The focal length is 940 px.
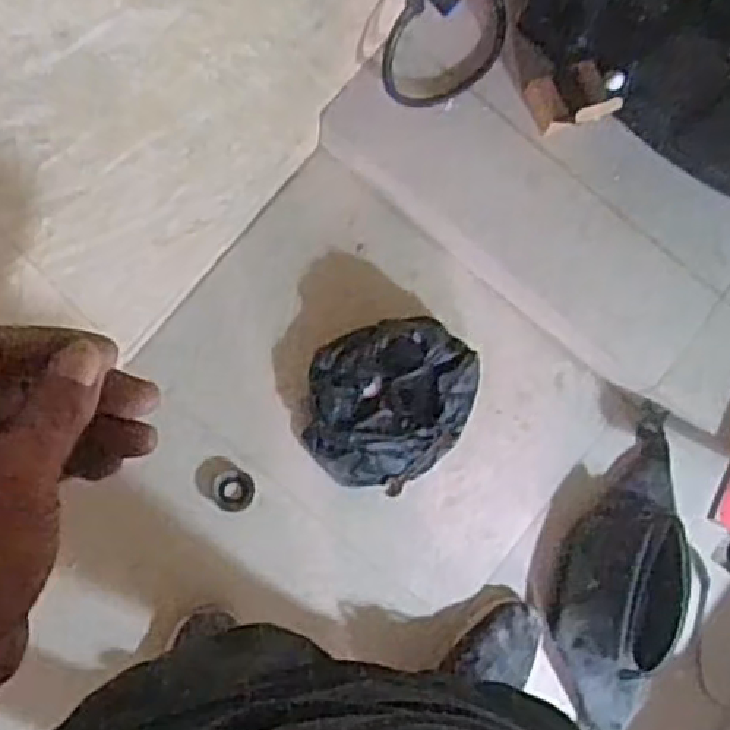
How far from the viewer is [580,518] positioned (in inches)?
52.97

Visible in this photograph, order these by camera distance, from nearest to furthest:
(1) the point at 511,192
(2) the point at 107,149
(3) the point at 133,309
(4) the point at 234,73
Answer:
(2) the point at 107,149
(4) the point at 234,73
(3) the point at 133,309
(1) the point at 511,192

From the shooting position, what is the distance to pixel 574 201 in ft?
4.239

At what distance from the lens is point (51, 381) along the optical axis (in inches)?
13.83

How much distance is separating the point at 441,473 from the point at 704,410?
375 mm

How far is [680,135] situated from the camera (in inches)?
52.78

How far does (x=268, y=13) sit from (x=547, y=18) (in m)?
0.503

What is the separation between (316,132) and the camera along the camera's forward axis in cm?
133.8

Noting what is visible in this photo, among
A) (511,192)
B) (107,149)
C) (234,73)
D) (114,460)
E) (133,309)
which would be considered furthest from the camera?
(511,192)

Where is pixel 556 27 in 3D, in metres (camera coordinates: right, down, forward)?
(0.256, -0.452, 1.273)

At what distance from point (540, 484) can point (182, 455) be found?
514mm

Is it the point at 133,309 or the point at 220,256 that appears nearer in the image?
the point at 133,309

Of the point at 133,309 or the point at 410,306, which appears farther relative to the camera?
the point at 410,306

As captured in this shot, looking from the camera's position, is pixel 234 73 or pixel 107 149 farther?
pixel 234 73

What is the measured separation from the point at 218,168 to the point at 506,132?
427 millimetres

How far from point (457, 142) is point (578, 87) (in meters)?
0.178

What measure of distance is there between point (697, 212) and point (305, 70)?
607 millimetres

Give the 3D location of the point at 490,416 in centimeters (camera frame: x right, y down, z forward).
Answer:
(18.4, 7.5, 137.7)

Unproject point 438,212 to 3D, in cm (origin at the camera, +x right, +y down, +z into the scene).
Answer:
(10.5, -21.9, 136.5)

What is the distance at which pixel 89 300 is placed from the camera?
102.7 centimetres

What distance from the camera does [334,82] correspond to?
1278 millimetres

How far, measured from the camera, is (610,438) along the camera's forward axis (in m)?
1.393

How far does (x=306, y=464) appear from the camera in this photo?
4.407ft
